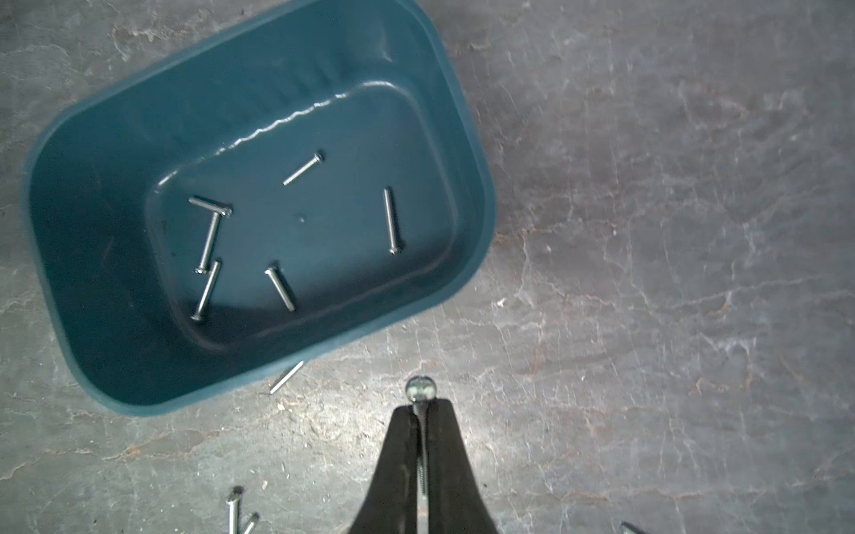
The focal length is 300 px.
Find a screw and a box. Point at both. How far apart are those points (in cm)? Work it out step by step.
Screw: at (420, 390), depth: about 9.6 cm
Box: at (93, 240), depth: about 18.7 cm
Gap across the image: about 21.1 cm
Depth gap = 18.7 - 9.6 = 9.1 cm
Distance = sqrt(gap across the image^2 + depth gap^2) = sqrt(21.1^2 + 9.1^2) = 23.0 cm
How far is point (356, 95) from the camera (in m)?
0.213
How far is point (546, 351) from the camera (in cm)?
20.8
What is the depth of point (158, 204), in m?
0.223
